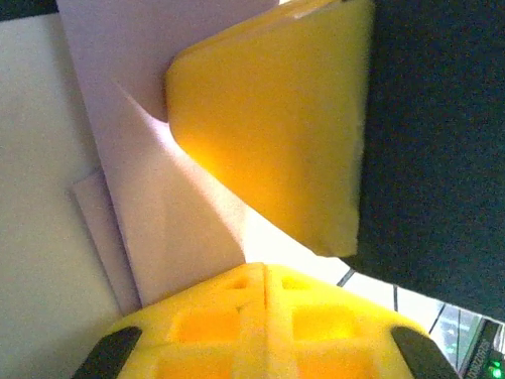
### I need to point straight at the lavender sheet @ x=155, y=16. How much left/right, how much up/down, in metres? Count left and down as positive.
[0.018, -0.061]

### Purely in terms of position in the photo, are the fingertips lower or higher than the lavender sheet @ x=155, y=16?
lower

